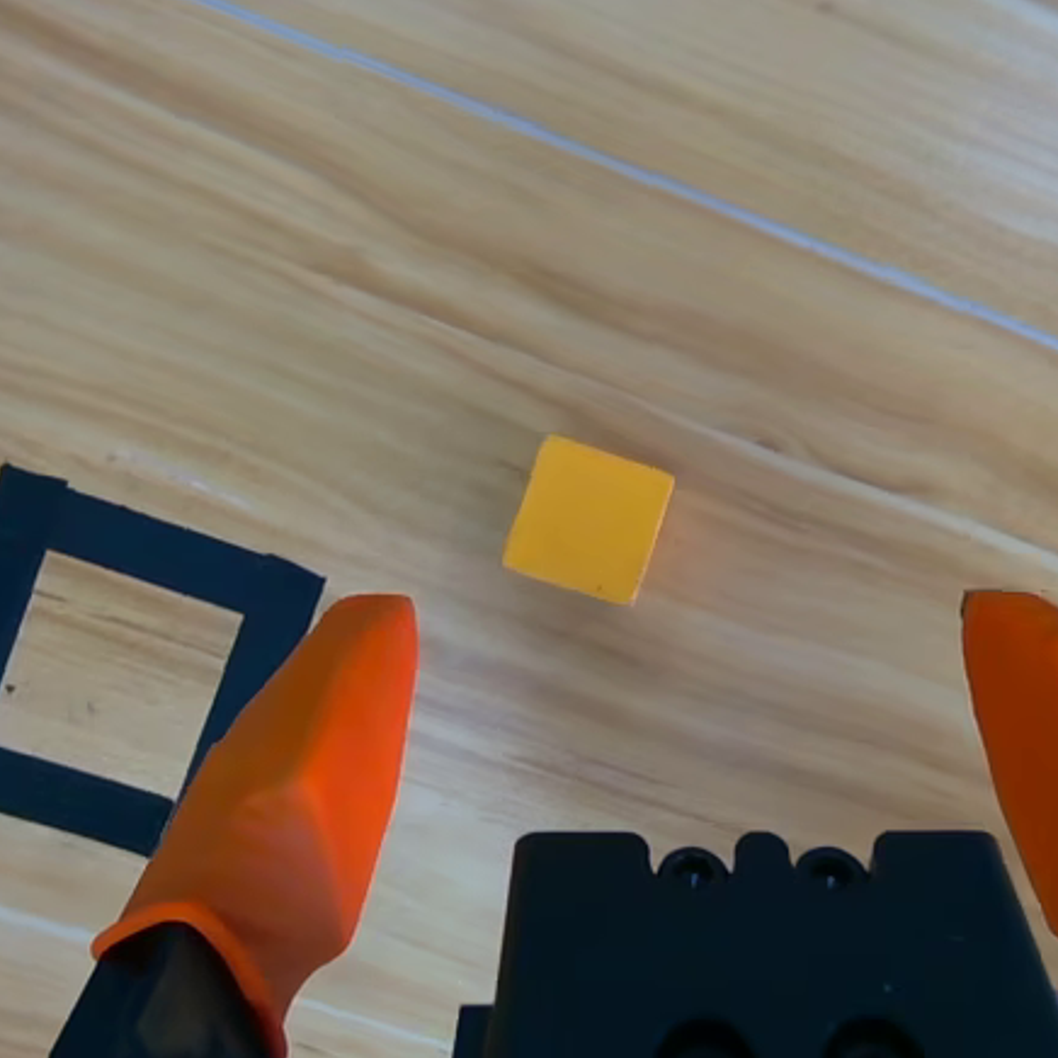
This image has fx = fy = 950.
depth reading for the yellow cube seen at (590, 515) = 11 inches
